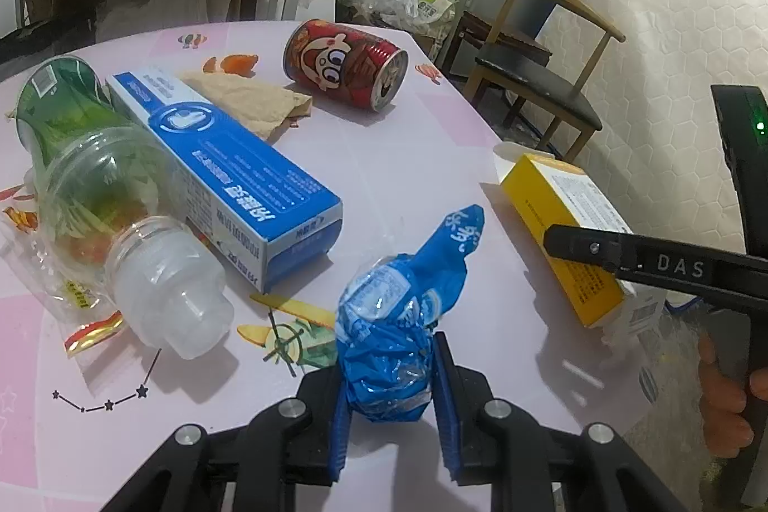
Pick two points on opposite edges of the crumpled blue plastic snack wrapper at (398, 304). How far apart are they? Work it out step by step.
True size: about 3.4 cm
Opposite edges: (346, 288), (439, 317)
Apparent size = sqrt((439 - 346)^2 + (317 - 288)^2) = 97 px
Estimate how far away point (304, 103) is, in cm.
24.1
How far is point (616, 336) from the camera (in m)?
0.157
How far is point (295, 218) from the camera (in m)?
0.131
